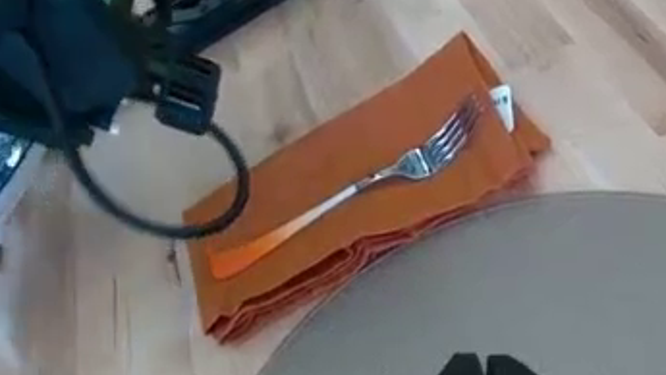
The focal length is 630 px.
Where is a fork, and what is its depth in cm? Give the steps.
Position in the image: (435, 155)
Endpoints: (216, 277), (475, 122)
Size in pixels = √((475 − 216)² + (277 − 122)²) = 302 px
Physical size ≈ 19.0 cm
Distance from the camera = focal length × physical size / size in pixels = 630 × 19.0 / 302 = 39.6 cm
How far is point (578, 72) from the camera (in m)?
0.390
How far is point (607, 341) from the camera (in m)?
0.303
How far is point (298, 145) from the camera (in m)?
0.426
